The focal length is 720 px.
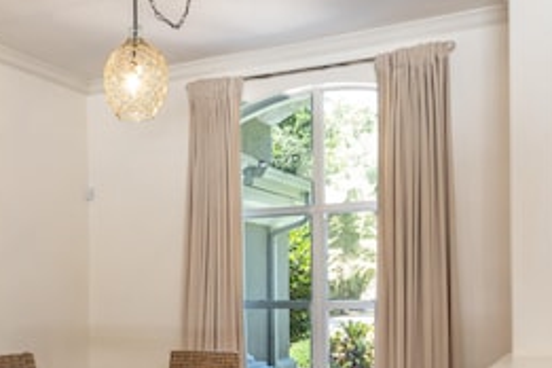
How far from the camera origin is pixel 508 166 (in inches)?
176

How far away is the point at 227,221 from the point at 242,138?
2.14 feet

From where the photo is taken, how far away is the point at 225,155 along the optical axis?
5165mm

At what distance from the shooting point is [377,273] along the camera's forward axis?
15.2 ft

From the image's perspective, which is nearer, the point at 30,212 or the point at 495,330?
the point at 495,330

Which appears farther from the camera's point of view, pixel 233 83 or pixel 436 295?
pixel 233 83

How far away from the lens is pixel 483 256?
4.45 meters

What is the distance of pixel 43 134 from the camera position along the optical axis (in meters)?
5.35

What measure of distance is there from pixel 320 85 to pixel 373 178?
75 centimetres

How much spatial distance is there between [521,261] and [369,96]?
1744 mm

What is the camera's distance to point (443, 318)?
4342 mm

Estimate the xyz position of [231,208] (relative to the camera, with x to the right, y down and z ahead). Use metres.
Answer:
(-0.32, 0.18, 5.07)

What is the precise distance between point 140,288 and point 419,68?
2.58 m

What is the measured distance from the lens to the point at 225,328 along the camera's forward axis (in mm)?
4953

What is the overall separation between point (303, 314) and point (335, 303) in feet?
0.86

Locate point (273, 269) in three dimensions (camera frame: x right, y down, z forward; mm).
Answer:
(-21, 631, 5210)

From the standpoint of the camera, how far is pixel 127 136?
18.6 ft

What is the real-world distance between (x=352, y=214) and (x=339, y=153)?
443 millimetres

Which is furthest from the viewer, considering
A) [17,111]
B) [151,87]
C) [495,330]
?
[17,111]

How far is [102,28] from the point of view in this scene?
15.4 feet

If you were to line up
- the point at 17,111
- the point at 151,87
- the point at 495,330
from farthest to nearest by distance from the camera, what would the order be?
1. the point at 17,111
2. the point at 495,330
3. the point at 151,87

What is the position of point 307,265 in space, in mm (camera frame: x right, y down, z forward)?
(218, 584, 5081)

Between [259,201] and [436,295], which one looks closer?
[436,295]
